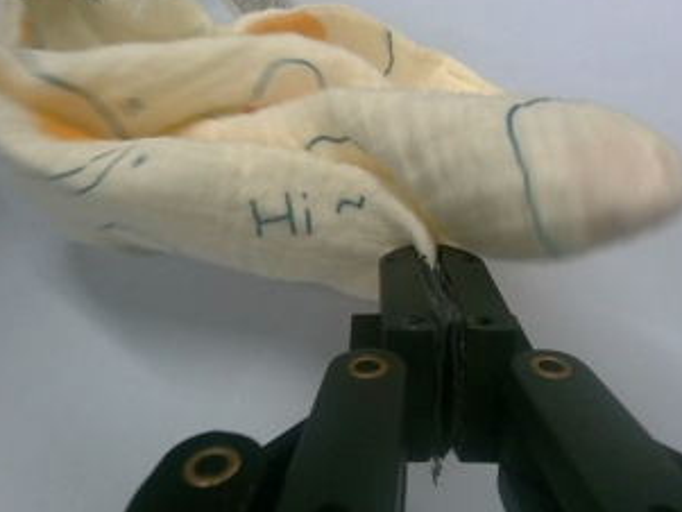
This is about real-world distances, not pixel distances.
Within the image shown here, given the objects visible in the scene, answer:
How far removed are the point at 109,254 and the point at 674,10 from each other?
275mm

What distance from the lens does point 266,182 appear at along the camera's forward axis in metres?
0.118

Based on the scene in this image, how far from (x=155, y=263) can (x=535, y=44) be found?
196 millimetres

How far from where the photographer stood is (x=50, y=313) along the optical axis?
190mm

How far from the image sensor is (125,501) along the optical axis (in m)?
0.143

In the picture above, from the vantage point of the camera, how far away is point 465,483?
126mm

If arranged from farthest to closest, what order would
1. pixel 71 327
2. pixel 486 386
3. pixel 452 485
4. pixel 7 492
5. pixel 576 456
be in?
pixel 71 327 → pixel 7 492 → pixel 452 485 → pixel 486 386 → pixel 576 456

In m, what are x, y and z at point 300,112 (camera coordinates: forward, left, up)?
(0.138, 0.011, 0.040)

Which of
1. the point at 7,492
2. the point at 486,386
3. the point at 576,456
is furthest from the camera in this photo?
the point at 7,492

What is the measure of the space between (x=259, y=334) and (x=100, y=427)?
0.182ft

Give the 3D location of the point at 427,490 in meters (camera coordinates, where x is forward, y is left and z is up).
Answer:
(0.127, -0.023, -0.062)

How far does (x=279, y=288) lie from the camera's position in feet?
0.576

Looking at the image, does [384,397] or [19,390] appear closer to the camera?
[384,397]

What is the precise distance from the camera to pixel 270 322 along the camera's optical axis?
0.551 feet

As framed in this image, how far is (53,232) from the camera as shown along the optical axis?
0.706 ft

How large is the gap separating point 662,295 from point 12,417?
0.691 feet

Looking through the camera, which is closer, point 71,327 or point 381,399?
point 381,399

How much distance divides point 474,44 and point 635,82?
0.076 meters

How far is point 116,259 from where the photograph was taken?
0.655 feet

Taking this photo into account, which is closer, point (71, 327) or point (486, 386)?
point (486, 386)

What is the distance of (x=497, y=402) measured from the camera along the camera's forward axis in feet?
0.250

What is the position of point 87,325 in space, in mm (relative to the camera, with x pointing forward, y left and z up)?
(183, 90, -25)
